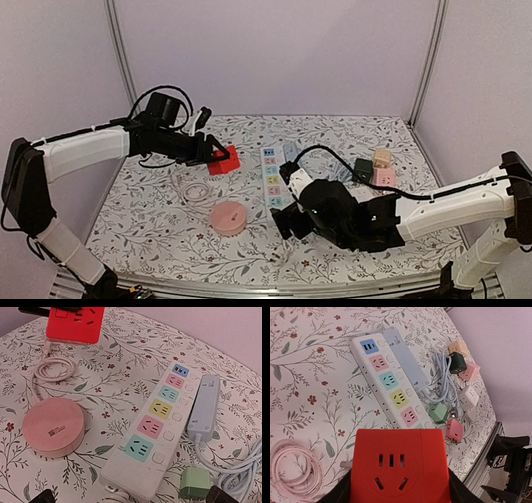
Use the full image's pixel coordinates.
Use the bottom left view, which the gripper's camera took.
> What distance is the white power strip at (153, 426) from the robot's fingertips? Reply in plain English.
Straight-line range from the fingertips to the white power strip at (153, 426): 7.3 inches.
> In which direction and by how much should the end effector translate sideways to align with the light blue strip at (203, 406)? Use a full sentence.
The lateral shift required before the jaws line up with the light blue strip at (203, 406) is 5.4 inches right.
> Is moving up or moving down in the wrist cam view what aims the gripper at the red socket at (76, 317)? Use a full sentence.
To point straight at the red socket at (76, 317), the robot's hand shifts in its camera picture up.
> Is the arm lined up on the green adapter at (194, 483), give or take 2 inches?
No.
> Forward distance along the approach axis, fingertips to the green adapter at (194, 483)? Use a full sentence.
For the fingertips to be even with the green adapter at (194, 483), the arm must advance 3.8 inches.
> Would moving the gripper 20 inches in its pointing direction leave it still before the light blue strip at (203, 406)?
No.
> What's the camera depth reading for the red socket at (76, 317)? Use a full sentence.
The picture puts the red socket at (76, 317) at a depth of 6.6 inches.
